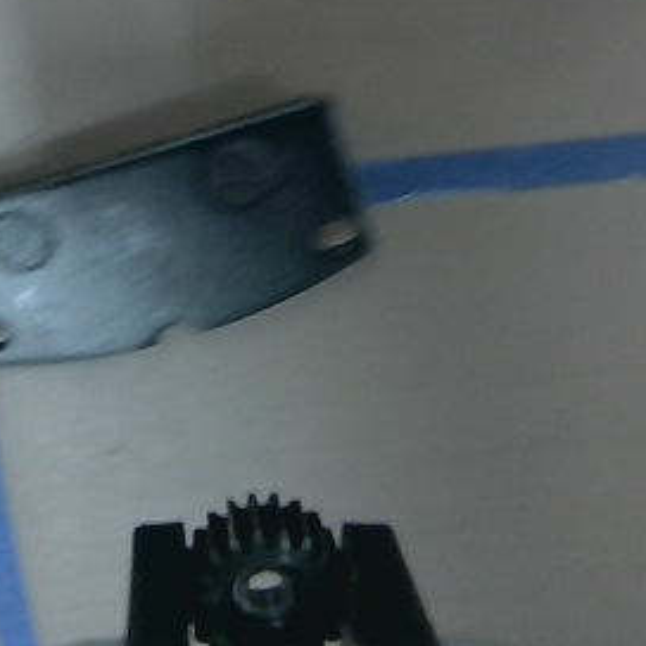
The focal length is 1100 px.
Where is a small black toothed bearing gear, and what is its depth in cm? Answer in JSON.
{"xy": [269, 561], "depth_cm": 14.4}
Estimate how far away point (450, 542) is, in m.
0.256
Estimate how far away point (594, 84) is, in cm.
21.6
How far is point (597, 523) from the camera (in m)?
0.255
